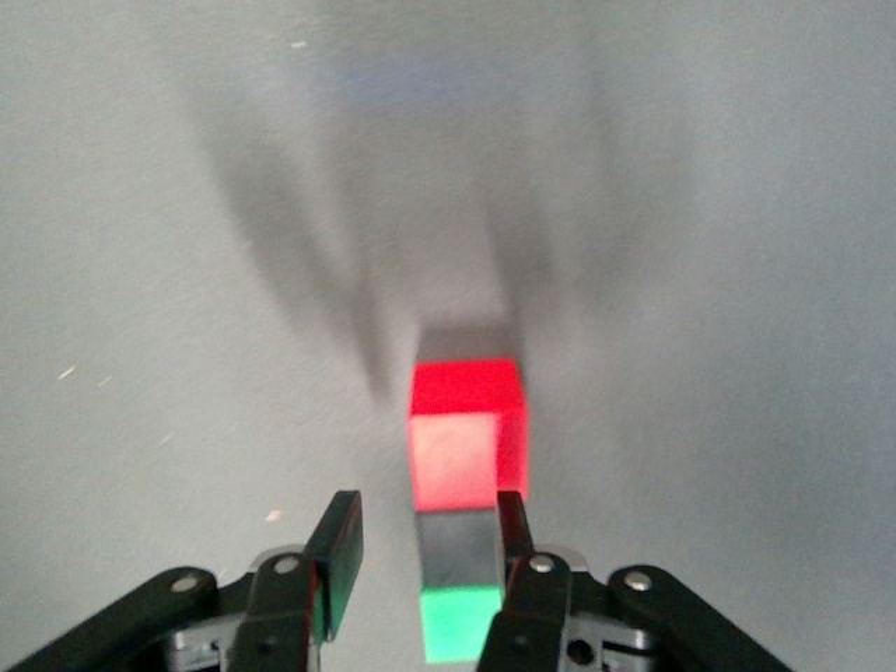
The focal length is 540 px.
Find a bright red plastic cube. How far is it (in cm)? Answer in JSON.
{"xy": [468, 416], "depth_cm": 15.4}
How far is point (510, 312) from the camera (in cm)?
18.2
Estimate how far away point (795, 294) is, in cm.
18.3
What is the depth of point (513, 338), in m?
0.18
